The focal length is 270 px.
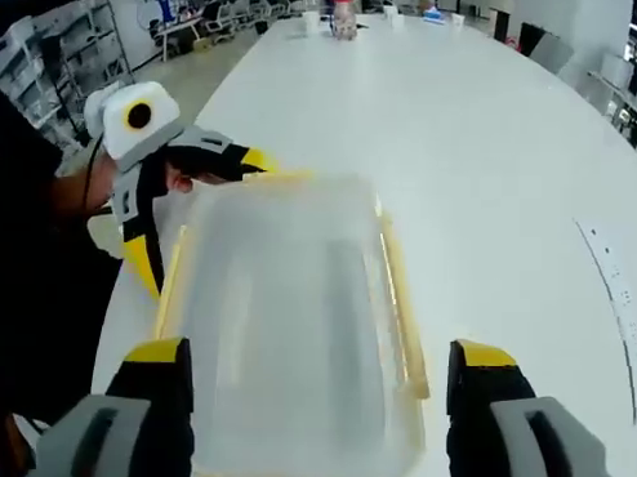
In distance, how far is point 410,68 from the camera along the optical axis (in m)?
0.544

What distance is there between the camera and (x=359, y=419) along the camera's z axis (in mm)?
162

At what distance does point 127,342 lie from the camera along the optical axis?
200mm

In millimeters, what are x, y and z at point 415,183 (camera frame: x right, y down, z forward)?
(113, -63, 298)

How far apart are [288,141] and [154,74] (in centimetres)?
455.8

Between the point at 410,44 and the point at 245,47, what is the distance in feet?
11.712

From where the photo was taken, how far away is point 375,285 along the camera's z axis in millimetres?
227

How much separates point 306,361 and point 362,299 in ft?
0.225

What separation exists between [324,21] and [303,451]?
1.363m

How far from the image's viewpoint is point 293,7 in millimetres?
3505

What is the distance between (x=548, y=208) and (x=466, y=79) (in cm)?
43.5

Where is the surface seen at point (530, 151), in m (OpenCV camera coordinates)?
(0.352, -0.140, 0.333)

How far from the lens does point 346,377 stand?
0.183 meters

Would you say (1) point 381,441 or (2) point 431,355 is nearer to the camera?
(1) point 381,441

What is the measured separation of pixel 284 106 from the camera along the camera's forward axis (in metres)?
0.439

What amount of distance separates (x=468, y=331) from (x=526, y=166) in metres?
0.287

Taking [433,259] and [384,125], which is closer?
[433,259]

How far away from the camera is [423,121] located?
38.2cm

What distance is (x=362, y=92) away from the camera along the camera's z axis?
17.95 inches

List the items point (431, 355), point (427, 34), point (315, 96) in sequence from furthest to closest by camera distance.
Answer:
point (427, 34) > point (315, 96) > point (431, 355)

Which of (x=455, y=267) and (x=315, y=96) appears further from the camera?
(x=315, y=96)

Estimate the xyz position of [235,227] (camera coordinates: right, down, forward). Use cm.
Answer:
(-8.7, -1.1, 27.7)

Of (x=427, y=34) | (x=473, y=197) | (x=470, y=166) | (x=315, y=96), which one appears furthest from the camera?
(x=427, y=34)
